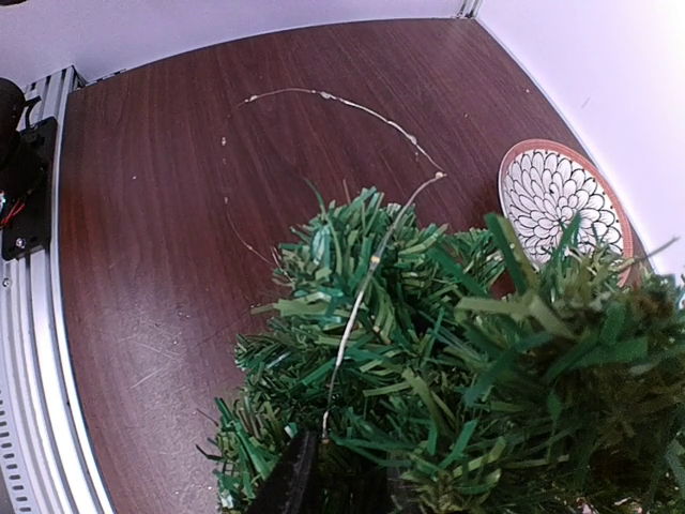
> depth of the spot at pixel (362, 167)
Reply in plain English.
It's 382 mm away.
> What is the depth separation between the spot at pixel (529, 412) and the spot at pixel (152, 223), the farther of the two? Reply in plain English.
The gap is 260 mm.
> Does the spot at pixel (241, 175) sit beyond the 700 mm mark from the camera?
nope
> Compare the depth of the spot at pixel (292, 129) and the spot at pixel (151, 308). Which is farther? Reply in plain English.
The spot at pixel (292, 129), by depth.
